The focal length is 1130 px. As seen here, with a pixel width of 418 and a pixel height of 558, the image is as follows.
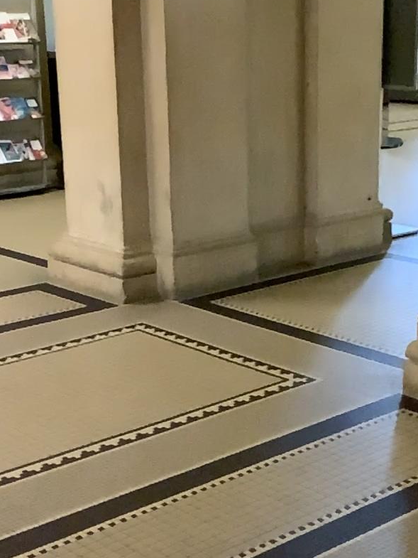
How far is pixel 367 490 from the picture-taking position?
142 inches

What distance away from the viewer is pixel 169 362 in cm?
488

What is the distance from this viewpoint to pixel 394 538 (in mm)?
3274

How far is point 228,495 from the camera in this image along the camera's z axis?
3597 mm
